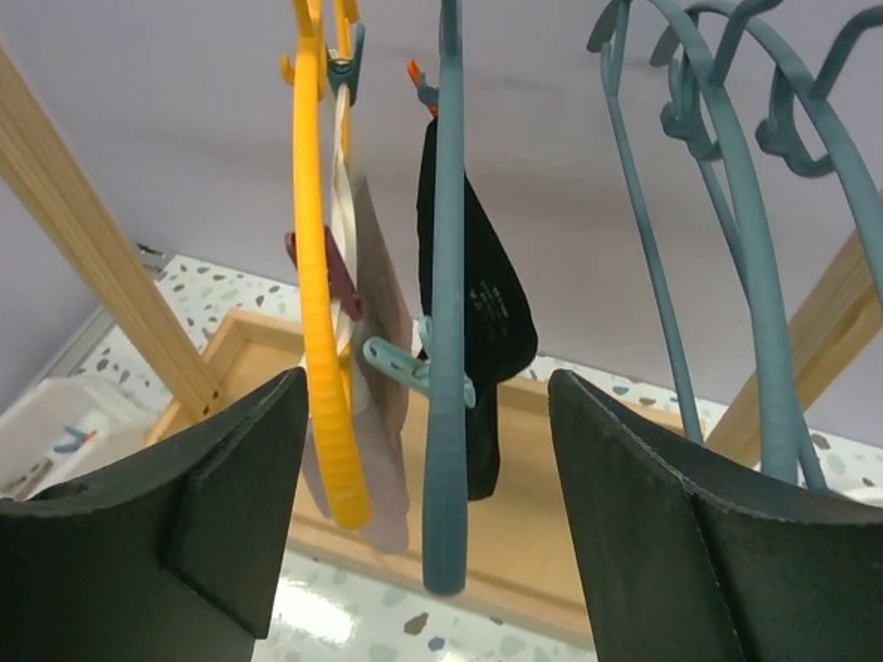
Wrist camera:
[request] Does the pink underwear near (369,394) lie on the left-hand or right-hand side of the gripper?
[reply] left
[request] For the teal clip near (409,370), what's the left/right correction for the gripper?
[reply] 9mm left
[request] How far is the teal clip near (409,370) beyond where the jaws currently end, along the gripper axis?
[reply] 60mm
